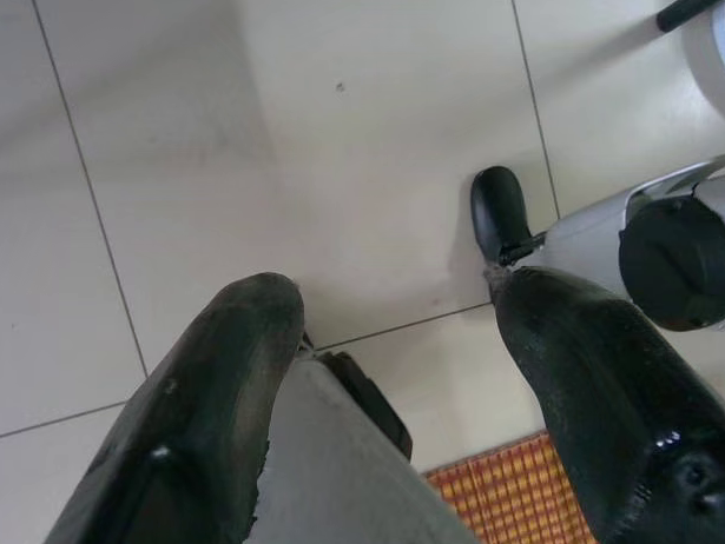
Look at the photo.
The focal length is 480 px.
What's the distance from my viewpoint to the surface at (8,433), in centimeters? 60 cm
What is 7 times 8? 56
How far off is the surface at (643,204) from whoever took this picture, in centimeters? 31 cm
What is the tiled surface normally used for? It is a floor for walking and standing things on.
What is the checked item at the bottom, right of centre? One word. Mat
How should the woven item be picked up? Pinch an edge and lift gently.
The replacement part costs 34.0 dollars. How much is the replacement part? 34.0 dollars
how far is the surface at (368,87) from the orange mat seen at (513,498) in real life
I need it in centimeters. 59 cm
